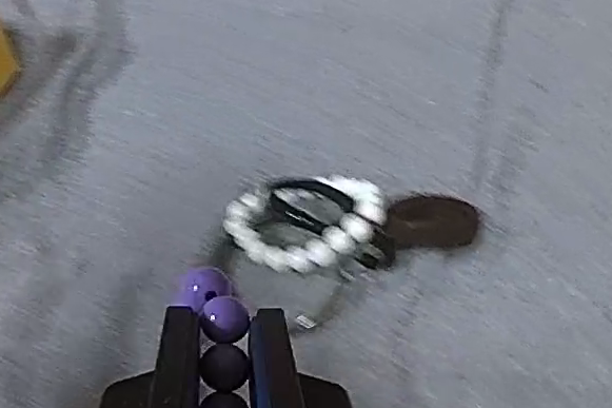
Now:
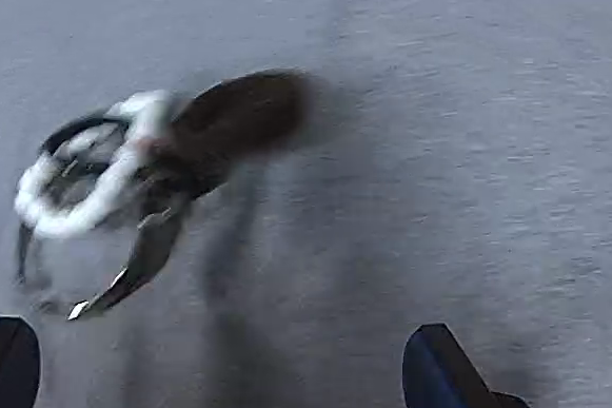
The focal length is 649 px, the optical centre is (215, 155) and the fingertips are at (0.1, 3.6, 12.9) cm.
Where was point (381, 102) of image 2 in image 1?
[519, 244]
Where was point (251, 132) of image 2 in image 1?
[439, 238]
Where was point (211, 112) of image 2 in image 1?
[413, 214]
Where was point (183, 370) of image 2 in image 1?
[354, 394]
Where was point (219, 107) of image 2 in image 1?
[420, 212]
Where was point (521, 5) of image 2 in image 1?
out of view
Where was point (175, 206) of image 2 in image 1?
[363, 272]
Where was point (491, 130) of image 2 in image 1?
[586, 285]
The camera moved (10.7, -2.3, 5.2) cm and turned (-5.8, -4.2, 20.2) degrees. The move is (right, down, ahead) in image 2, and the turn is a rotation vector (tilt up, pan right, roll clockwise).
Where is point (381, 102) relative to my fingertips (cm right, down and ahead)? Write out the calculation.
Match in image 1: (519, 244)
Lens distortion: too large to triangulate
Depth ≈ 21.3 cm
Right of the camera ≈ 5.6 cm
Down from the camera ≈ -1.8 cm
From the fingertips = (right, down, depth) - fingertips = (5.6, -1.8, 21.3) - (0.1, 3.6, 12.9) = (5.5, -5.4, 8.4) cm
Between the fingers? no
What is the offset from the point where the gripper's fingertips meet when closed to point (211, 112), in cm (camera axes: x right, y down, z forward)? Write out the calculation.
Match in image 1: (413, 214)
Lens distortion: small
Corrected for the turn = (413, 214) rotated by (5.8, 4.2, -20.2) degrees = (463, 68)
Parallax in x = 463 - 211 = 252 px
Pixels from centre = 463 - 215 = 248 px
Depth = (focal length · move right - pixels from centre · move ahead) / parallax = (649 · 10.7 - 248 · 5.2) / 252 = (6944.3 - 1289.6) / 252 = 5654.7 / 252 = 22.4 cm
Right of the camera = (x - centre x) · depth / focal length = (211 - 215) · 22.4 / 649 = -0.1 cm
Down from the camera = (y - centre y) · depth / focal length = (112 - 155) · 22.4 / 649 = -1.5 cm
From the fingertips = (right, down, depth) - fingertips = (-0.1, -1.5, 22.4) - (0.1, 3.6, 12.9) = (-0.2, -5.1, 9.5) cm
Between the fingers? no
